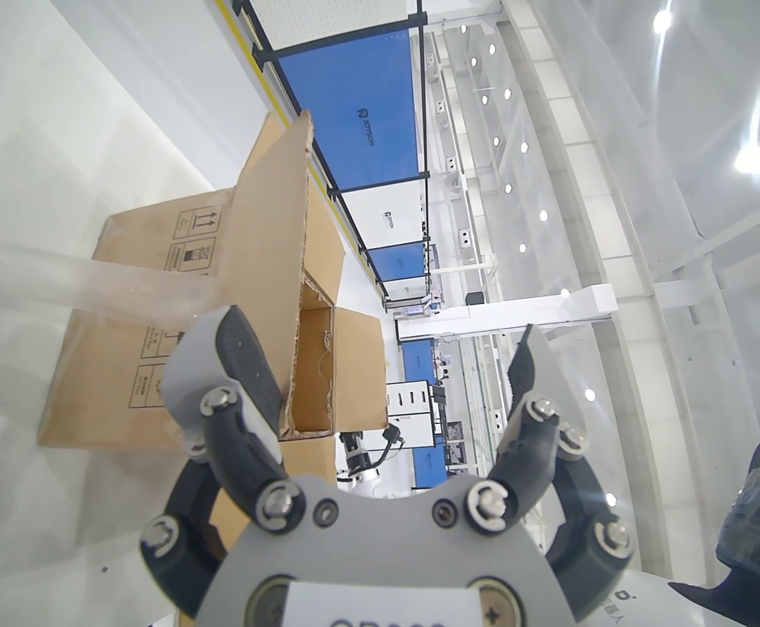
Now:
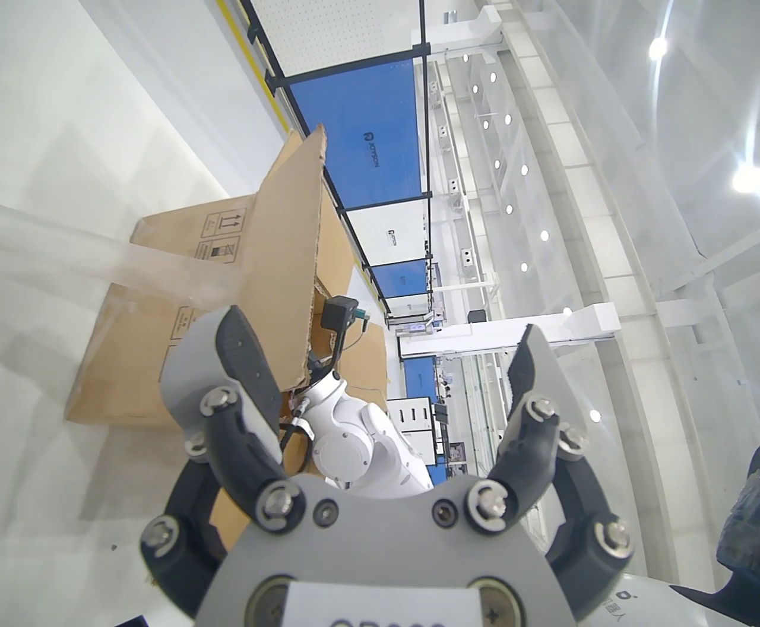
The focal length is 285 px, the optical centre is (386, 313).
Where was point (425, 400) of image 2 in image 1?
[423, 383]
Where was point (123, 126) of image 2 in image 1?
[86, 113]
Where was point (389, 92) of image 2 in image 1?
[384, 65]
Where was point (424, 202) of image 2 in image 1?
[421, 182]
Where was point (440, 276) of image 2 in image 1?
[438, 258]
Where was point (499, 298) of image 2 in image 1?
[497, 280]
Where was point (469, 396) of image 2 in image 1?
[466, 376]
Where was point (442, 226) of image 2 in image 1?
[440, 206]
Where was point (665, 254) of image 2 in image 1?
[664, 235]
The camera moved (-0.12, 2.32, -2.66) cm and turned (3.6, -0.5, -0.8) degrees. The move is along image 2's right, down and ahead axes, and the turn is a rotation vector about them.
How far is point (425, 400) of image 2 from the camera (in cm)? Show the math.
Match in image 1: (423, 383)
Lens distortion: small
Without the rotation = (423, 383) rotated by (-3.6, 0.5, 0.8) degrees = (425, 403)
Parallax in y = 403 − 400 = 3 px, too small to triangulate
Depth ≈ 316.4 cm
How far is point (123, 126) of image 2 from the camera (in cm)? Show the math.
Match in image 1: (86, 113)
Lens distortion: too large to triangulate
Depth ≈ 31.3 cm
